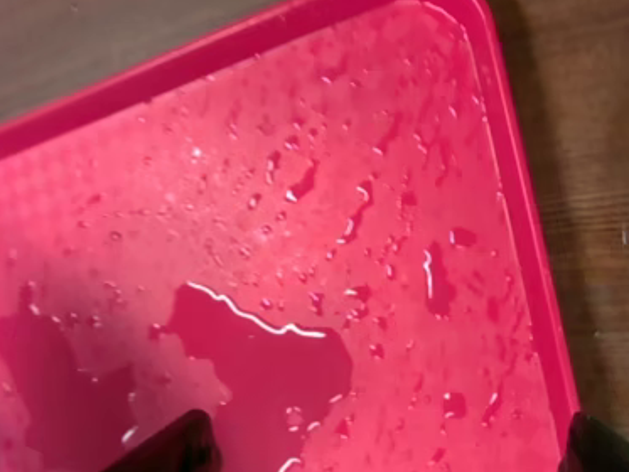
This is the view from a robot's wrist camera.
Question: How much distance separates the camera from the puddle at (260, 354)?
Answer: 30.4 cm.

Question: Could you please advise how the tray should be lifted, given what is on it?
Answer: Keep it level to avoid spills

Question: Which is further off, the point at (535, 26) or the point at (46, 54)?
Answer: The point at (46, 54).

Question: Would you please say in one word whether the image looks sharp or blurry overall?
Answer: Blurry

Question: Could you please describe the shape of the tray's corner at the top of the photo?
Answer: Slightly rounded

